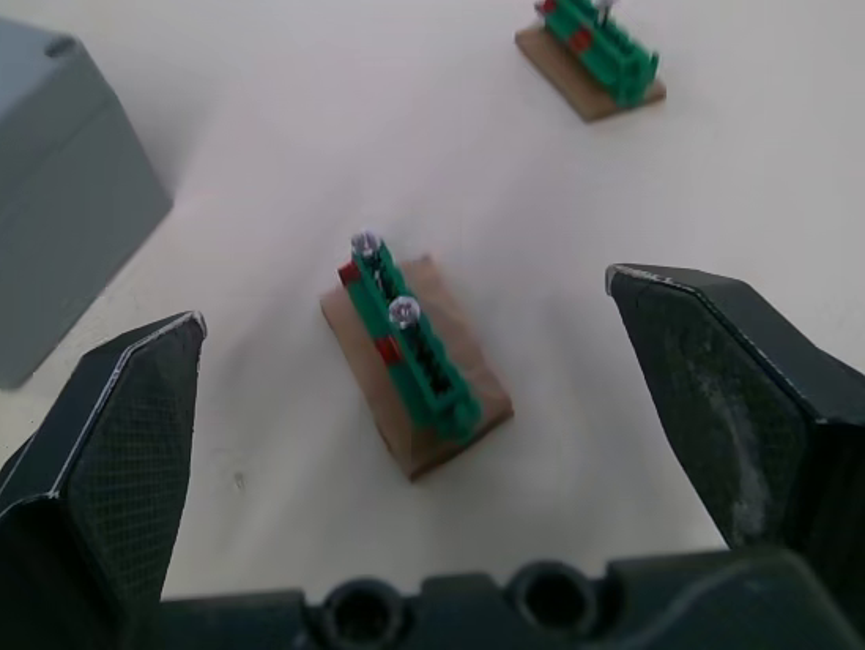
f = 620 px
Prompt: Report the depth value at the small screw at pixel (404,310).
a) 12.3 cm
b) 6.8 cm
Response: a)

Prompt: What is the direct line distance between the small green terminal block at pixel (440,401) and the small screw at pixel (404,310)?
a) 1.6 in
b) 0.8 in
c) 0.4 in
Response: b)

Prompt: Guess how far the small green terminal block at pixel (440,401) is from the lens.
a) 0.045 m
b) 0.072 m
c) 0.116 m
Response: c)

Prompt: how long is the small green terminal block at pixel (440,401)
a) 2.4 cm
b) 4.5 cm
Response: b)

